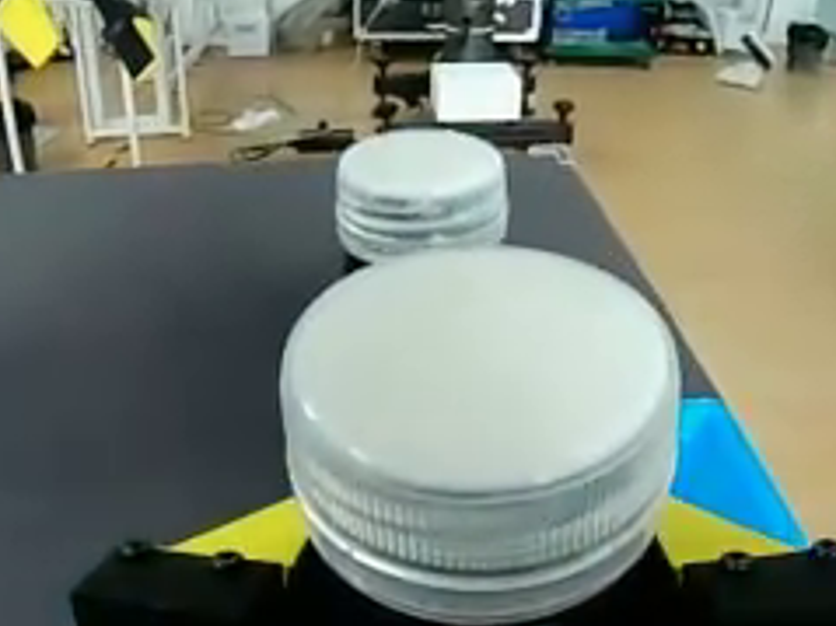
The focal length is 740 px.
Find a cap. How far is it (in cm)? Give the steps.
Location: (480, 400)
Endpoints: (288, 435), (676, 435)
Apparent span = 676 − 288 = 388 px
True span ≈ 4.1 cm
Distance from the camera = focal length × true span / apparent span = 740 × 4.1 / 388 = 7.8 cm
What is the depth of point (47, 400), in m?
0.36
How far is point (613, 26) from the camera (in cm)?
400.1
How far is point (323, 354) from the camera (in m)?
0.08
